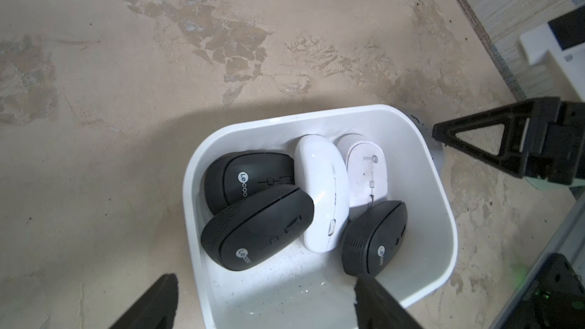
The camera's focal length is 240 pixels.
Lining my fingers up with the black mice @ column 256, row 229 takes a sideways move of 0.4in left.
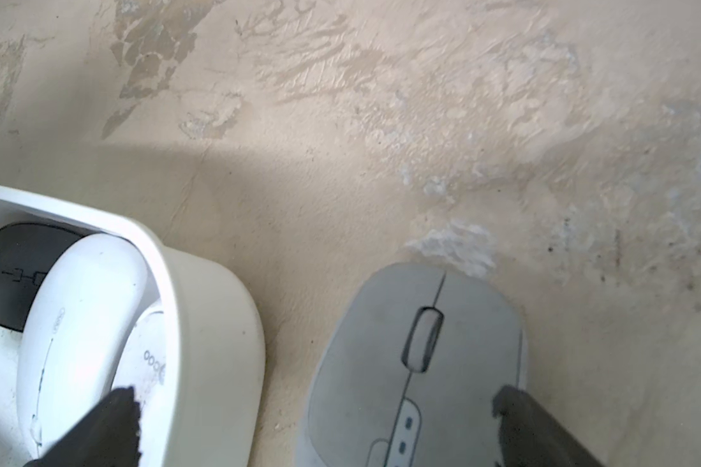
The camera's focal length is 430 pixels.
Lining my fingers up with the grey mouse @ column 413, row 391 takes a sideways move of 1.1in right.
